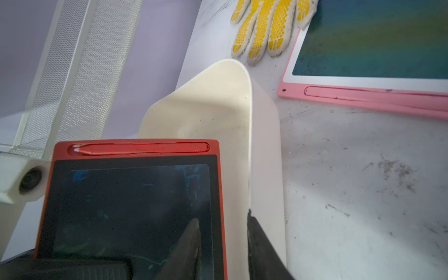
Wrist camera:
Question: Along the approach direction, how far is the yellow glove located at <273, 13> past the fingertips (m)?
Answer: Looks like 0.208 m.

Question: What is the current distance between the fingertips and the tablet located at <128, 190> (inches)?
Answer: Around 3.6 in, I'd say.

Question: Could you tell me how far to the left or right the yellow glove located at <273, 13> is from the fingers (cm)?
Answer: 7.1 cm right, approximately.

